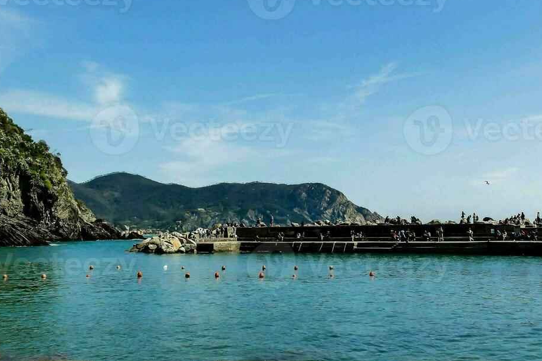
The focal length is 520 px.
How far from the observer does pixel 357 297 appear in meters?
29.6

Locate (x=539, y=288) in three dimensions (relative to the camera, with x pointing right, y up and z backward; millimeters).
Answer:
(16327, -6568, -30583)

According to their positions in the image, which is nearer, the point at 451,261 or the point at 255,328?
the point at 255,328

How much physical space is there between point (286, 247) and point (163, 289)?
34.6m

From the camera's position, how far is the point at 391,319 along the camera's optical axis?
75.1 feet

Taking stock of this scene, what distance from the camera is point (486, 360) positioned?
1588 centimetres

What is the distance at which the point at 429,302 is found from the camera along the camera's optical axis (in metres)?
26.9

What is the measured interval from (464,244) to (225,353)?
44.6 m

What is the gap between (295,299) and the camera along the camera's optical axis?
29954mm

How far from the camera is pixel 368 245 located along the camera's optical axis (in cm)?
6341

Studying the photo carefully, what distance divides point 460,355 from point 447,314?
7318 millimetres

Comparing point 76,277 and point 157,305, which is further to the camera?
point 76,277

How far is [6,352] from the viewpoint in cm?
1871

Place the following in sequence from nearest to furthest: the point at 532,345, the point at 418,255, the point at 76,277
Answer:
1. the point at 532,345
2. the point at 76,277
3. the point at 418,255

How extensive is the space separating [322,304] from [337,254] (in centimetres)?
3597

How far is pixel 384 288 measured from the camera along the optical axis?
32.8m

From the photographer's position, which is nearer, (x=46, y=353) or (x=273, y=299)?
(x=46, y=353)

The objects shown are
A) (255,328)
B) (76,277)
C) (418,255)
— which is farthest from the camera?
(418,255)

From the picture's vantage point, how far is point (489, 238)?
190 feet

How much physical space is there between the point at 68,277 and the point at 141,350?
28.7 meters

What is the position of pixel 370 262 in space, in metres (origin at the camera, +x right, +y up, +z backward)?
(10.09, -8.26, -51.71)

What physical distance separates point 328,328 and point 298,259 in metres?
37.4

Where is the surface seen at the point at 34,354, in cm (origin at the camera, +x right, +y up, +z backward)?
(-781, -578, -1829)
